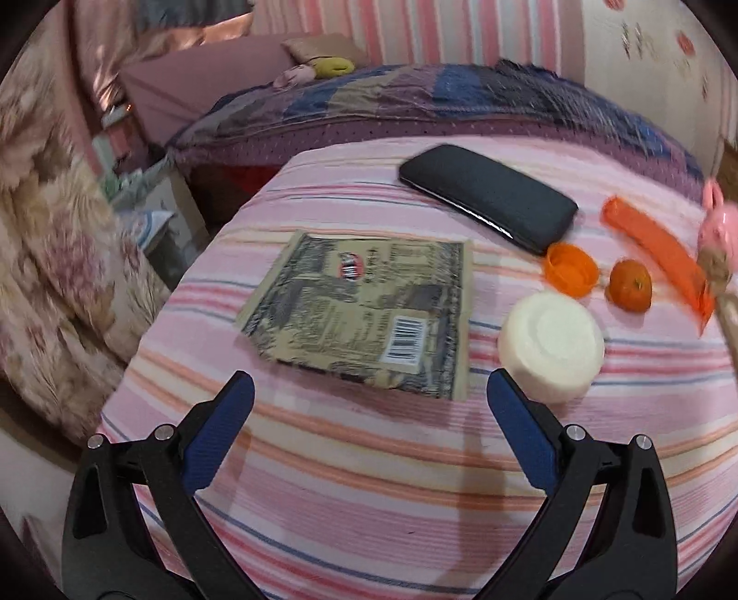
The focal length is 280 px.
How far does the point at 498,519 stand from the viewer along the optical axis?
0.264 feet

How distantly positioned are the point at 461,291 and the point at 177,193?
51.13 inches

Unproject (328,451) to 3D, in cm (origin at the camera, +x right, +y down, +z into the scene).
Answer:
(-1.8, 6.9, 11.1)

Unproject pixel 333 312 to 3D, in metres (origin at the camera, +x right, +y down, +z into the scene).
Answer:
(-0.019, 0.010, 0.154)

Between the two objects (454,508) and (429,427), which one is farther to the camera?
(429,427)

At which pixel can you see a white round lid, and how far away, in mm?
[551,341], 113 mm

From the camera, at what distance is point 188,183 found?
40.67 inches

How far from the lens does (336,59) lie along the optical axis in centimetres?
135.0

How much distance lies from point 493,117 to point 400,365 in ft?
2.355

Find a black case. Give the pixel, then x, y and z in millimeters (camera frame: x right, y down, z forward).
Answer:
(488, 196), at (94, -76, 202)

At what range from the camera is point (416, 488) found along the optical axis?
9.7cm

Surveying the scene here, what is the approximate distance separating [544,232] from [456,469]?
6.50 inches

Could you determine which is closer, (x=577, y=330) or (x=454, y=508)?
(x=454, y=508)

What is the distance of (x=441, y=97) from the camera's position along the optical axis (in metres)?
0.616

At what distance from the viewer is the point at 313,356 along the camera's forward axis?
136 mm

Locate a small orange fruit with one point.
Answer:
(631,285)

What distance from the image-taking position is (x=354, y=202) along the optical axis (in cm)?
23.6

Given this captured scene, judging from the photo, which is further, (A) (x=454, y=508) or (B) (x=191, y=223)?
(B) (x=191, y=223)

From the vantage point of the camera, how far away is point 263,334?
0.485 ft

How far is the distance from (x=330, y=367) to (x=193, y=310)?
12.0 cm
